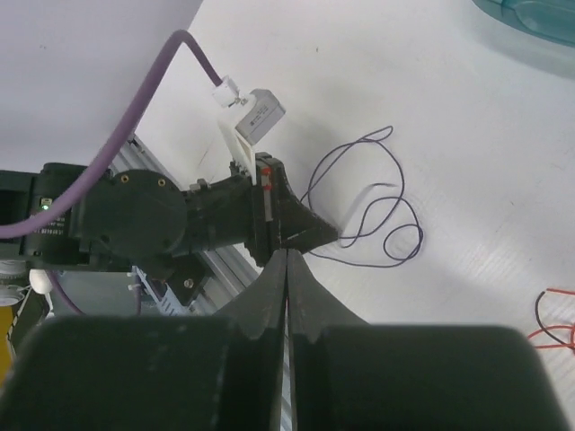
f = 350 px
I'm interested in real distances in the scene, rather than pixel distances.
Q: Judging from the image, how far is the spot at pixel (328, 128) from the spot at pixel (390, 195)?
A: About 0.114 metres.
Q: Tell me the distance between the camera and the spot at pixel (345, 160).
A: About 0.402 metres.
Q: what's the real distance the spot at pixel (237, 241) to the spot at pixel (345, 160)
A: About 0.166 metres.
Q: Quick one: depth of the spot at pixel (105, 50)?
A: About 0.606 metres.
Q: Need the closer of the spot at pixel (408, 396) and the spot at pixel (376, 206) to the camera.
A: The spot at pixel (408, 396).
Q: Order the spot at pixel (237, 241) and the spot at pixel (328, 128) by distance to the camera: which is closest?
A: The spot at pixel (237, 241).
Q: How far does the camera sit from the spot at pixel (390, 195)?
A: About 0.369 metres.
